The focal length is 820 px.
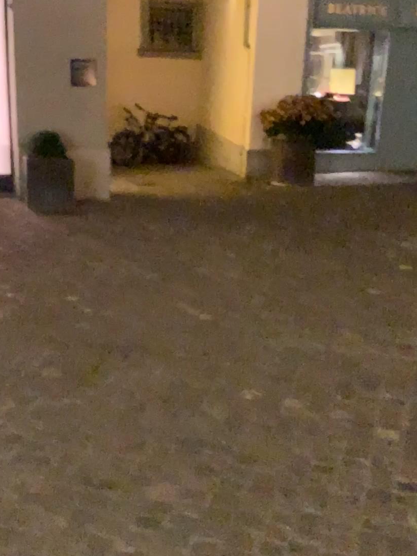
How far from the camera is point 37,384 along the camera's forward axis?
371 cm

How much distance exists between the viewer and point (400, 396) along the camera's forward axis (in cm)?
372

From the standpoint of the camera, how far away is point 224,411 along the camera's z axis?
350cm

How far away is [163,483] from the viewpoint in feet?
9.33

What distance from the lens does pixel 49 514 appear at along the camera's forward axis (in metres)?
2.60

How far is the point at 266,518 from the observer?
264 centimetres

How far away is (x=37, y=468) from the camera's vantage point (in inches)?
114

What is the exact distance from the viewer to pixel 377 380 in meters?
3.90

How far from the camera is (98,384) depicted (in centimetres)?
374
